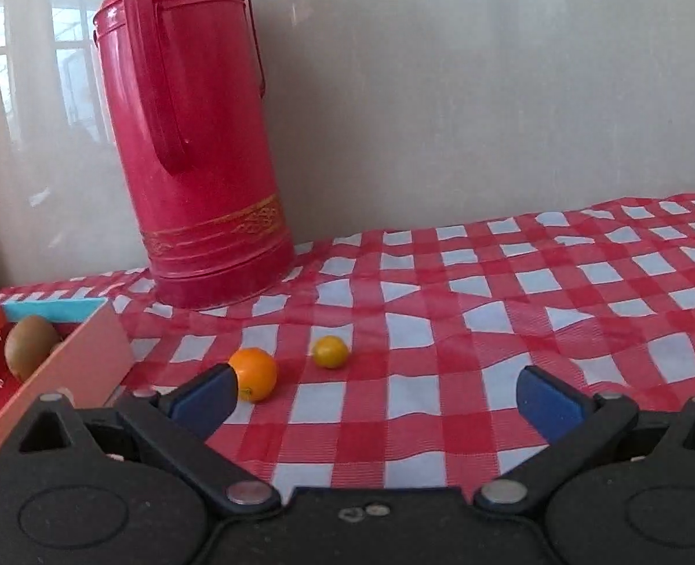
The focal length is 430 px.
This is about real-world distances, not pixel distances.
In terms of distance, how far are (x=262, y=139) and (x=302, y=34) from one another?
0.457ft

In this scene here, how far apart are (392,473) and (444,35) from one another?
407 millimetres

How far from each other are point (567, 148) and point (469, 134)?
0.116 m

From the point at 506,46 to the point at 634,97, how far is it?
167mm

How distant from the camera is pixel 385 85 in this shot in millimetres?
419

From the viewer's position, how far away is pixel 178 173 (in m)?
0.320

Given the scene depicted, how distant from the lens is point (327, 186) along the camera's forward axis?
472mm

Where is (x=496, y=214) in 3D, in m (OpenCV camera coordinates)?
(0.168, -0.077, 0.464)

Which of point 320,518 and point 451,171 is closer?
point 320,518

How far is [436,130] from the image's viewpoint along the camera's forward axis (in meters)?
0.433

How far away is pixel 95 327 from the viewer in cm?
26.5

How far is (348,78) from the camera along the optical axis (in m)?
0.418

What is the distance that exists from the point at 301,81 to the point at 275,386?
1.055 ft

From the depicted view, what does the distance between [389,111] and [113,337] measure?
13.47 inches

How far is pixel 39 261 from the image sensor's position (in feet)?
1.844

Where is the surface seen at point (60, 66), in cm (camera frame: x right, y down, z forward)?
(-39.0, -28.0, 42.8)

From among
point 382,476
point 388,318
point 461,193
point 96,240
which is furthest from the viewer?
point 96,240

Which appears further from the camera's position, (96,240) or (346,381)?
(96,240)

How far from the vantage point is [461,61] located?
0.398m

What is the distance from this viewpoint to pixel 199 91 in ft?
0.985

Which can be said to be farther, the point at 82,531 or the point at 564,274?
the point at 564,274

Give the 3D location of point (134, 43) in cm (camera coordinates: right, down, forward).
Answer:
(-15.4, -16.4, 24.3)

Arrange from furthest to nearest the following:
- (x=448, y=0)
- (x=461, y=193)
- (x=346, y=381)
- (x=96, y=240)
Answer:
(x=96, y=240), (x=461, y=193), (x=448, y=0), (x=346, y=381)
